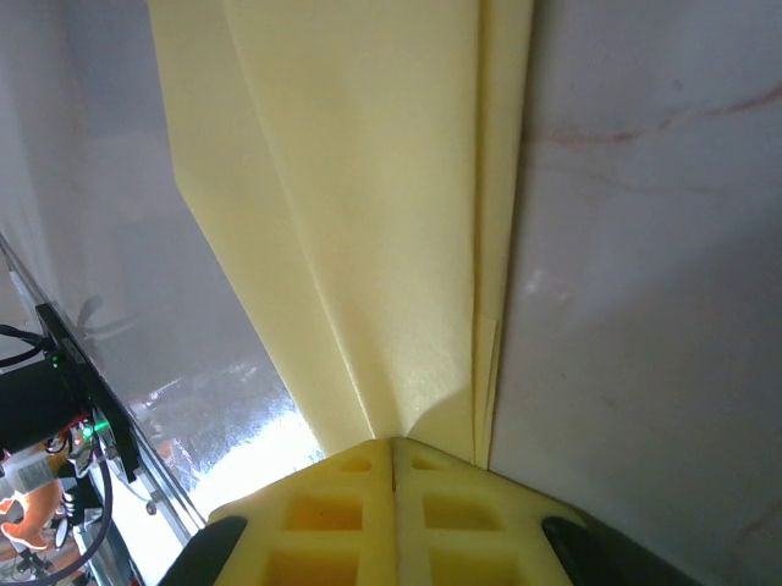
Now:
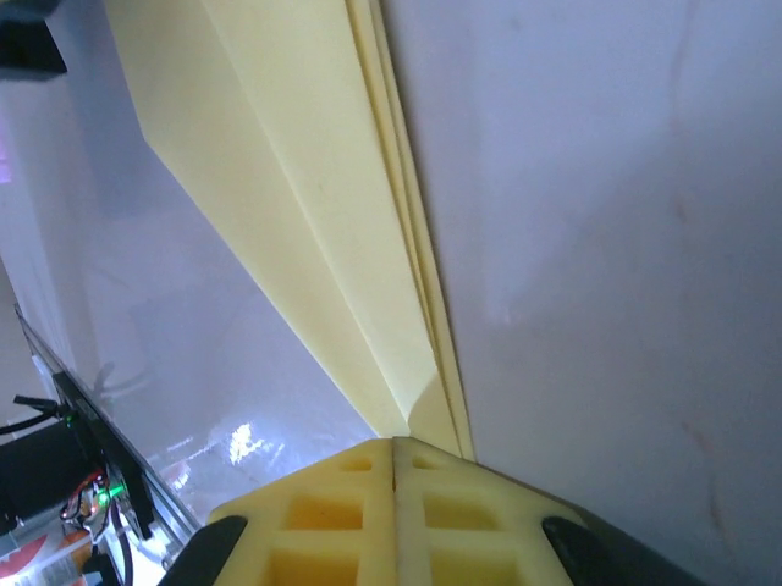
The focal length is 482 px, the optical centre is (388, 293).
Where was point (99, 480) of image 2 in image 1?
[85, 422]
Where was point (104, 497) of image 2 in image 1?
[88, 431]
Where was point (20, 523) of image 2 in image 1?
[7, 455]
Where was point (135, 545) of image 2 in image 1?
[115, 473]
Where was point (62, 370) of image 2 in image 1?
[46, 302]
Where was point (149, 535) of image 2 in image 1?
[134, 478]
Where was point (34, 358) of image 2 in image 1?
[12, 274]
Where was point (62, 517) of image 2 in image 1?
[49, 451]
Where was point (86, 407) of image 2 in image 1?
[72, 348]
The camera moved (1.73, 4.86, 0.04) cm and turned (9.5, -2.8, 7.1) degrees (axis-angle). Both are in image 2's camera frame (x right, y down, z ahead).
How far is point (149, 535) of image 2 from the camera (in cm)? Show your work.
In image 1: (134, 478)
Lens distortion: small
Without the rotation = (134, 478) rotated by (-9.5, 2.8, -7.1) degrees = (174, 602)
Disparity in y = 602 - 535 = 67 px
Pixels from centre = 602 - 293 = 309 px
Depth = (focal length * move down - pixels from centre * move ahead) / disparity = (482 * 4.86 - 309 * 0.04) / 67 = (2342.52 - 12.36) / 67 = 2330.16 / 67 = 34.8 cm
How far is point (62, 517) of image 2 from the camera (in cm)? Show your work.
In image 1: (49, 451)
Lens distortion: small
Without the rotation = (49, 451) rotated by (-9.5, 2.8, -7.1) degrees = (86, 581)
Disparity in y = 581 - 517 = 64 px
Pixels from centre = 581 - 293 = 288 px
Depth = (focal length * move down - pixels from centre * move ahead) / disparity = (482 * 4.86 - 288 * 0.04) / 64 = (2342.52 - 11.52) / 64 = 2331 / 64 = 36.4 cm
